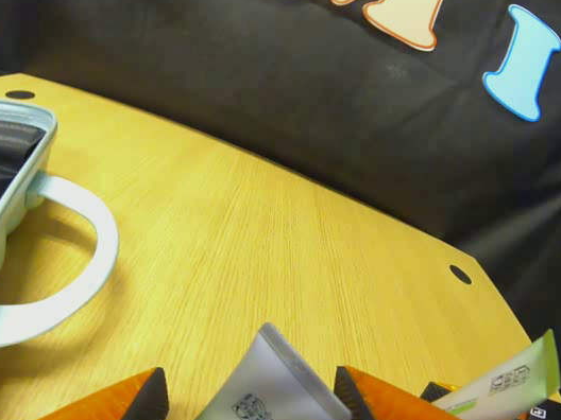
Question: Need to know the nearer one: the table at (237, 232) or point (18, 189).
Answer: Looks like point (18, 189).

Question: Could you tell me how far apart point (18, 189) and the table at (237, 232) really are? A rough figure will do.
Answer: Somewhere around 218 millimeters.

Question: What is the depth value of point (111, 85)? A rough figure will do.
Answer: 520 millimeters or so.

Question: which is nearer, point (461, 77) or point (116, 170)
Answer: Closer: point (116, 170)

Question: the depth at point (116, 24)? A rough figure will do.
Answer: About 458 millimeters from the camera.

